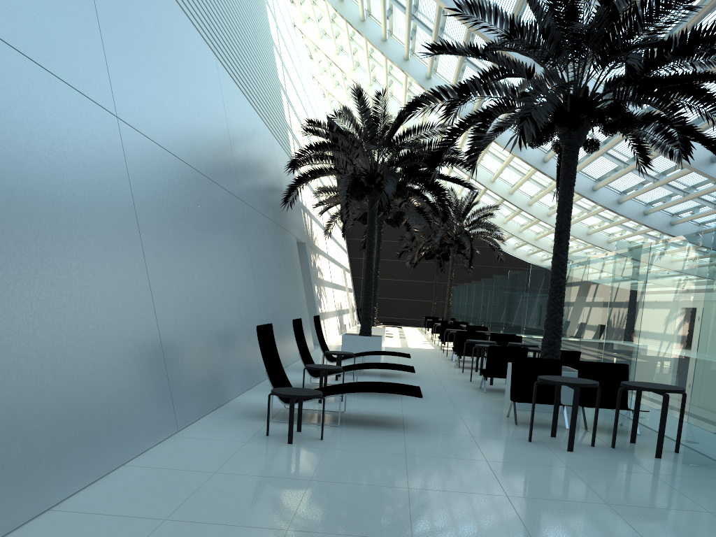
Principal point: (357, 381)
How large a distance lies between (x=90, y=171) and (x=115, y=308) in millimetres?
1226

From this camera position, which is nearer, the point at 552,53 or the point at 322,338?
the point at 552,53

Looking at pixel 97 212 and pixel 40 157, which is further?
pixel 97 212

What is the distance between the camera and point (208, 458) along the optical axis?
562 centimetres

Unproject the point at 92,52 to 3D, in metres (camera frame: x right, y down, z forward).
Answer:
(-2.54, -3.15, 5.83)

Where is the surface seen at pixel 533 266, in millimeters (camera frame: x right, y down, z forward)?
(4226, -2785, 14650)

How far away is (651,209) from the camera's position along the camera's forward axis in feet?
65.3

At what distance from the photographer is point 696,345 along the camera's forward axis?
7.46m

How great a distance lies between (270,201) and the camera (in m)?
14.1

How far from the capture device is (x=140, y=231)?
6.33 m

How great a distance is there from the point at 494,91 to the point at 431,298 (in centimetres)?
3050

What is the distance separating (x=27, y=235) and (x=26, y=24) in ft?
5.87

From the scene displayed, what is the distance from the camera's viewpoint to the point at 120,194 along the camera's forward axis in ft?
19.6

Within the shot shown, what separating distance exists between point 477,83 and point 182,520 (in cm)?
817

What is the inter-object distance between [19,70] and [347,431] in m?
4.58

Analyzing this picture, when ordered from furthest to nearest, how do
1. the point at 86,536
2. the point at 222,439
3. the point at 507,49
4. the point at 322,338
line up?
the point at 322,338
the point at 507,49
the point at 222,439
the point at 86,536

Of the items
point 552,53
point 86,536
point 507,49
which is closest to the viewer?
point 86,536

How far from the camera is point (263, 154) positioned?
46.7ft

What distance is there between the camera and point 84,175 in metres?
5.31

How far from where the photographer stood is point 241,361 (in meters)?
9.56

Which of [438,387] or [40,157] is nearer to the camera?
[40,157]

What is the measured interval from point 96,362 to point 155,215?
249cm

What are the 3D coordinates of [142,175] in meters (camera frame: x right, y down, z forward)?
(-2.34, -2.24, 6.62)
